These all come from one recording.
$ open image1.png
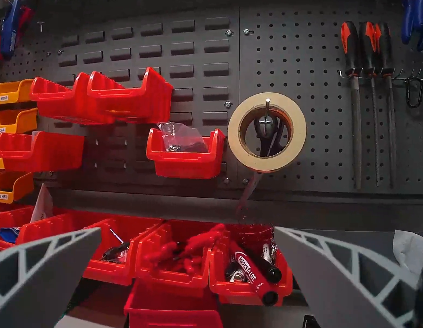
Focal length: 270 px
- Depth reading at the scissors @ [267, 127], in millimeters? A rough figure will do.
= 460
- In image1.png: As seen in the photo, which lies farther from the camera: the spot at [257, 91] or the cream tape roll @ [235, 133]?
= spot at [257, 91]
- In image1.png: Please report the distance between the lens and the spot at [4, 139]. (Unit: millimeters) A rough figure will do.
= 446
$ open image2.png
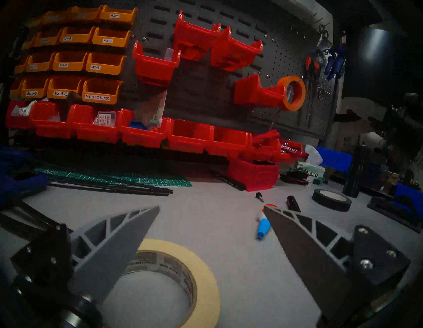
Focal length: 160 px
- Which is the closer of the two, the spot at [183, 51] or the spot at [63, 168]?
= spot at [63, 168]
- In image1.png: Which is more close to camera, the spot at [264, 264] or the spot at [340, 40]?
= spot at [264, 264]
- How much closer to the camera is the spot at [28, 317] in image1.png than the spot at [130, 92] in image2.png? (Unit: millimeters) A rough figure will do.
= 399
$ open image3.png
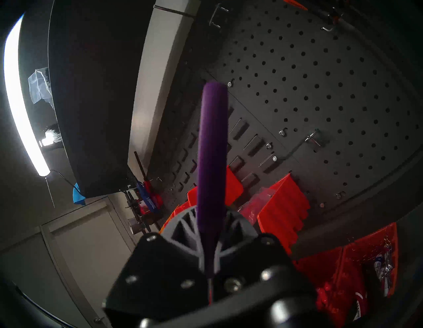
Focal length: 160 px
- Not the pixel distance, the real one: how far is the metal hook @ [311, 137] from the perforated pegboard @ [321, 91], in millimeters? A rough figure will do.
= 76
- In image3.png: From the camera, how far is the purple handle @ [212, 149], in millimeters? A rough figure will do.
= 73
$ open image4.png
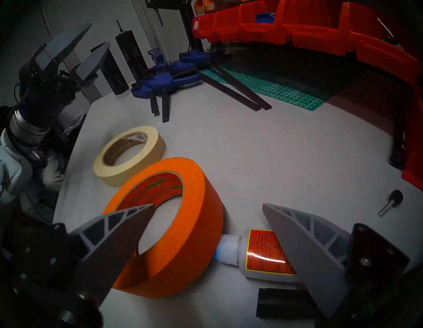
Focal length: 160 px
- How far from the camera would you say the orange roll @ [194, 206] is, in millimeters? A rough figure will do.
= 105
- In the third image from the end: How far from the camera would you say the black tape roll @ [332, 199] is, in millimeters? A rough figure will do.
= 400
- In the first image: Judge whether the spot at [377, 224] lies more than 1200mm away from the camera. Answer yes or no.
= no
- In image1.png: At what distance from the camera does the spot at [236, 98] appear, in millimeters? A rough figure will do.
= 528
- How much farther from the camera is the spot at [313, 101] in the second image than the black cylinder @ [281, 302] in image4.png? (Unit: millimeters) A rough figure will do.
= 603
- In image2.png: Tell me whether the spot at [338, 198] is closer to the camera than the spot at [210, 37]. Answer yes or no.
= no
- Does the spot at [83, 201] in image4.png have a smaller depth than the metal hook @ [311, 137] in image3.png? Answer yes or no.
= yes
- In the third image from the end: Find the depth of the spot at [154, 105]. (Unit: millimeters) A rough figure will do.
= 400
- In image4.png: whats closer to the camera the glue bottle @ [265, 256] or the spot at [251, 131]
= glue bottle @ [265, 256]
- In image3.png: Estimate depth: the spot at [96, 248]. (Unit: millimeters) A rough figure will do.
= 1929
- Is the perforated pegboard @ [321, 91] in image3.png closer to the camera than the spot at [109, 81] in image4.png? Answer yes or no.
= yes
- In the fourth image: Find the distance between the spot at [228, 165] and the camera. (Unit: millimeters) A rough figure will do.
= 198
